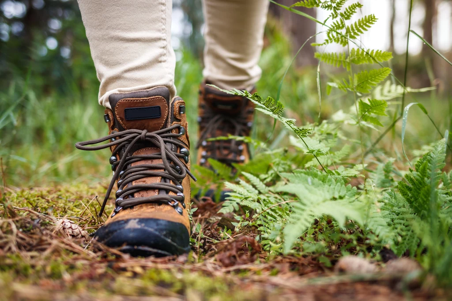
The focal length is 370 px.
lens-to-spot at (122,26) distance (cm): 44.0
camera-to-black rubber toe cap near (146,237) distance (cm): 37.6
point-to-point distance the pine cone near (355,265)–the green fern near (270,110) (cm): 20.0
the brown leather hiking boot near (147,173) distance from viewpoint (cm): 44.3
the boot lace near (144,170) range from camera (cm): 45.0
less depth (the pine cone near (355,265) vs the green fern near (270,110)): pine cone
